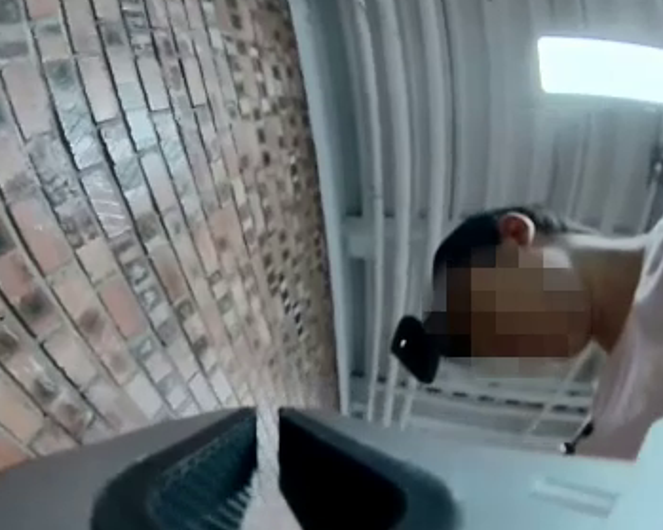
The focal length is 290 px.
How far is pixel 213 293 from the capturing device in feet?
2.06

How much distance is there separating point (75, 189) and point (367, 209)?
1.54m

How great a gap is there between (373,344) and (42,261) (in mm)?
1810

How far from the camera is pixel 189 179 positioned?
1.711 ft

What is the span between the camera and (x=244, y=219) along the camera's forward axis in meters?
0.72

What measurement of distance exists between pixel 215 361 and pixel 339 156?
50.25 inches

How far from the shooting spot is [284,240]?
37.63 inches

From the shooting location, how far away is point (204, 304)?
0.60m

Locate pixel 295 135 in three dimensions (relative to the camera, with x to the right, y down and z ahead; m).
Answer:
(-0.114, -0.464, 0.978)

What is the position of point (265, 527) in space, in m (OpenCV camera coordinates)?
(-0.238, 1.256, 1.052)

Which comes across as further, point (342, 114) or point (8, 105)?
point (342, 114)

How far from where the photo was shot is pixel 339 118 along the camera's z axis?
4.912ft

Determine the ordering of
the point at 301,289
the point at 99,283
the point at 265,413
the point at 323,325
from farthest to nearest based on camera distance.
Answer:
1. the point at 323,325
2. the point at 301,289
3. the point at 265,413
4. the point at 99,283

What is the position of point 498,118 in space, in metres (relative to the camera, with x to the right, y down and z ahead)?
(0.866, -0.716, 1.332)

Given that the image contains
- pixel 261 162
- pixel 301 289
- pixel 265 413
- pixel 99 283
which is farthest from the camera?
pixel 301 289

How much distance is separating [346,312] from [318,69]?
4.222 ft

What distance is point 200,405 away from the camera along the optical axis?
23.69 inches

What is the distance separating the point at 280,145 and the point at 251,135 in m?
0.16

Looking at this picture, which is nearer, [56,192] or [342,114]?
[56,192]

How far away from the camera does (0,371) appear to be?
198 mm

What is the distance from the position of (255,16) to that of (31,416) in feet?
3.59

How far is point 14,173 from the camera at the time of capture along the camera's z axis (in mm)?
210

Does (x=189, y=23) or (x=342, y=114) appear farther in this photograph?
(x=342, y=114)
